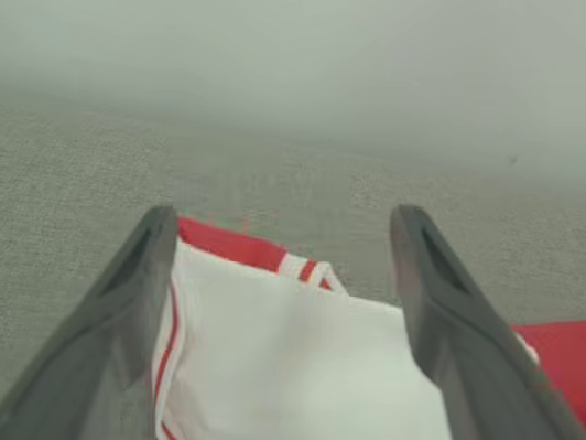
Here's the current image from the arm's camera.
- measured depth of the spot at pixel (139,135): 0.277 m
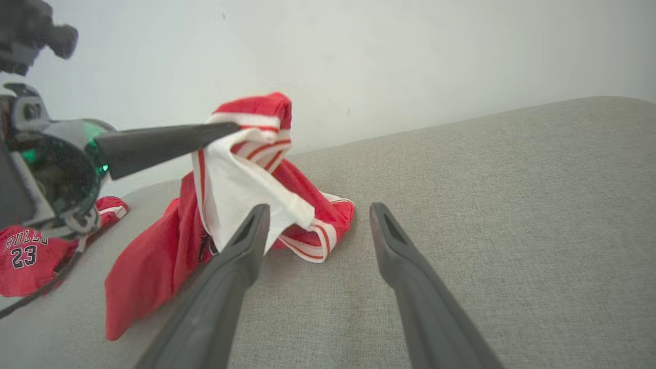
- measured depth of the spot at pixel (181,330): 0.055 m
